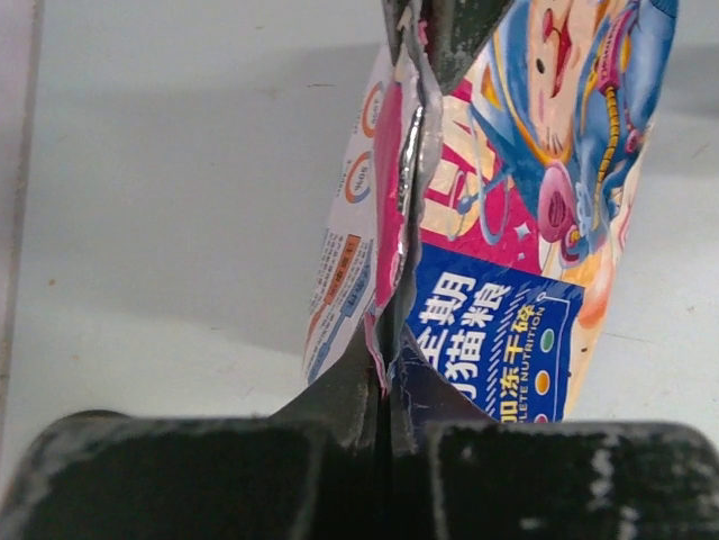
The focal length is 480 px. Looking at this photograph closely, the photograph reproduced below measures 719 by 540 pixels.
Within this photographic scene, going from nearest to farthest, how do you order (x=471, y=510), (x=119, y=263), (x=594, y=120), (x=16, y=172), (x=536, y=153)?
(x=471, y=510) → (x=536, y=153) → (x=594, y=120) → (x=119, y=263) → (x=16, y=172)

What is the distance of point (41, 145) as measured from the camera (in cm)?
52.2

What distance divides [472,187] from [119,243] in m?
0.43

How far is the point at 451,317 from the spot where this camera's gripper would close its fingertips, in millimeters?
26

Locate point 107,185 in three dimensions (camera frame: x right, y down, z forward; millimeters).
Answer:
(-249, -84, 497)

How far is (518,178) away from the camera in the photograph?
16.7 cm

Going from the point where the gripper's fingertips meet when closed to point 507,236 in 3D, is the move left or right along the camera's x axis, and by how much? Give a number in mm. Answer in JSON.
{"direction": "right", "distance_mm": 44}

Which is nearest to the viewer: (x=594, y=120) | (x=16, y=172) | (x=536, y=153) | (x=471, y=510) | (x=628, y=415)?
(x=471, y=510)

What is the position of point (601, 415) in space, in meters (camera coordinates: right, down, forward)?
(0.189, 0.113, 0.362)

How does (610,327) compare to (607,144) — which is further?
(610,327)

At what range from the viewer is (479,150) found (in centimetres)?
15.2

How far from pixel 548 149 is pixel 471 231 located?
5.6 cm

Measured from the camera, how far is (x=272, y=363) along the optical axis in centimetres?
44.3

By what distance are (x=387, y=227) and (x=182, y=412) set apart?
0.44 m

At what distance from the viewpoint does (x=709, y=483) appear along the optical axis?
0.098 feet

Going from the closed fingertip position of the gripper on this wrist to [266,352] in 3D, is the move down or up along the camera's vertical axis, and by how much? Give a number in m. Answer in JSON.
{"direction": "down", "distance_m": 0.057}

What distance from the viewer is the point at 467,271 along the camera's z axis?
15.9 cm

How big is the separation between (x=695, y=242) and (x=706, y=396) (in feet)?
0.38

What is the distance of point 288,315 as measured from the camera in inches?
17.26

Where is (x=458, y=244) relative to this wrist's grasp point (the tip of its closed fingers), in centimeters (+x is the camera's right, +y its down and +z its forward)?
(2.3, -2.6, 0.4)

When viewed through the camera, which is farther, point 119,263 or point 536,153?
point 119,263

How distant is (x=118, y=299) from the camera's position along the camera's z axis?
49.2 centimetres

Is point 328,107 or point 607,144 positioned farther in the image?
point 328,107

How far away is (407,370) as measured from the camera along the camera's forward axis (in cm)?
10.0

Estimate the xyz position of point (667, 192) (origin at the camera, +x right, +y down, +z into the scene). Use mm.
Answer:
(234, -58, 347)

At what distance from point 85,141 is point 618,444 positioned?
1.883 ft

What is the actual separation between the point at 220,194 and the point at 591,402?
0.37 metres
